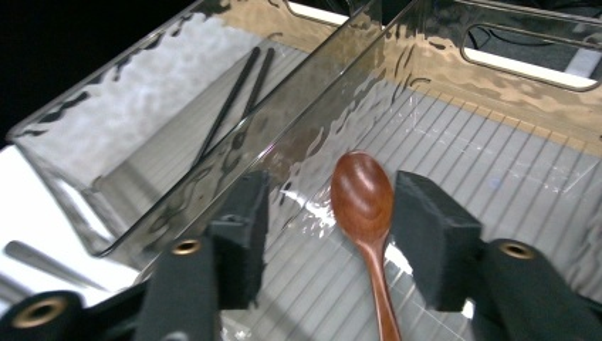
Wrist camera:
[INFO] the spot at pixel x=222, y=83 camera range: 32.6 cm
[INFO] the wooden spoon @ x=364, y=206 camera range: 19.6 cm
[INFO] the spot at pixel x=450, y=149 camera range: 22.4 cm
[INFO] the spot at pixel x=254, y=34 camera range: 34.6 cm
[INFO] the spot at pixel x=364, y=320 camera range: 17.6 cm
[INFO] the spot at pixel x=335, y=110 camera range: 20.1 cm
[INFO] the spot at pixel x=464, y=266 depth (from camera): 7.1 cm
